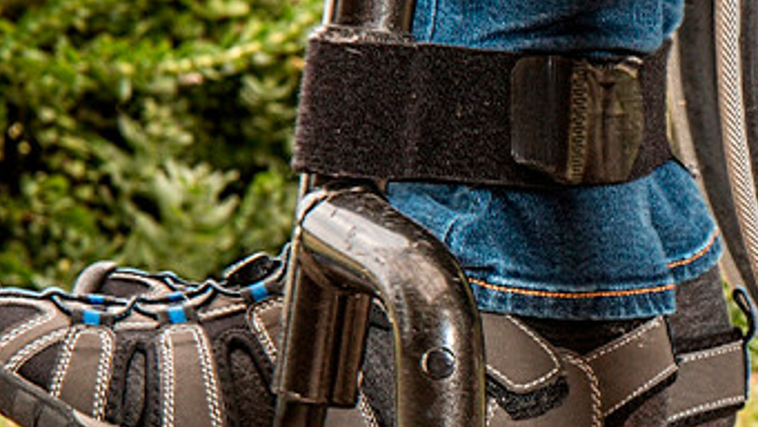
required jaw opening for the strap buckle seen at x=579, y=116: 0.050 m
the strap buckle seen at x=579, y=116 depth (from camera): 1.059 m
